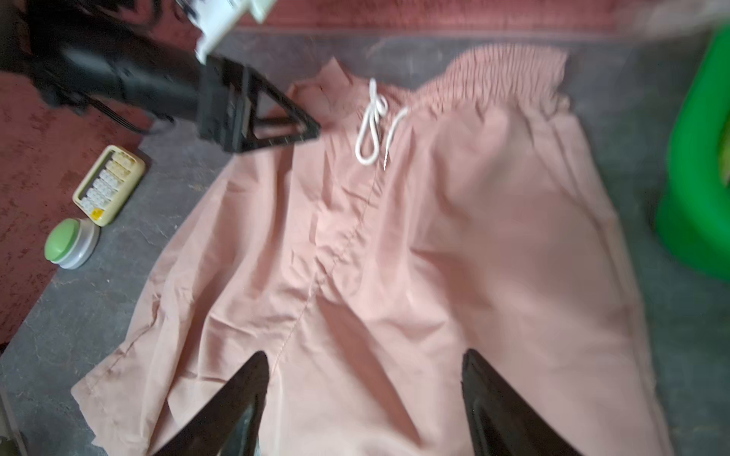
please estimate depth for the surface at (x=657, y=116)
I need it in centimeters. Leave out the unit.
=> 22.2
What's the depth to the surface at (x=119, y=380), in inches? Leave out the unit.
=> 10.8
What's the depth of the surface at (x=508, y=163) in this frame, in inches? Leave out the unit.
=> 10.0
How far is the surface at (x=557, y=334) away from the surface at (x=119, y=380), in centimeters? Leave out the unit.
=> 42.7
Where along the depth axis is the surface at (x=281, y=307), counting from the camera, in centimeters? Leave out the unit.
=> 27.4
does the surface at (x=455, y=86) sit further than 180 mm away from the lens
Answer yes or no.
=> Yes.
